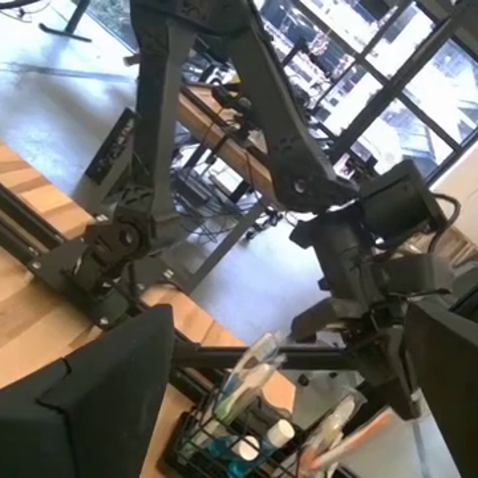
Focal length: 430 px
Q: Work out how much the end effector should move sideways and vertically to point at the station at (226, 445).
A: Left: 4.2 cm; down: 29.6 cm
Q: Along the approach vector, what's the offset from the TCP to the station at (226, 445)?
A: Approx. 25.1 cm
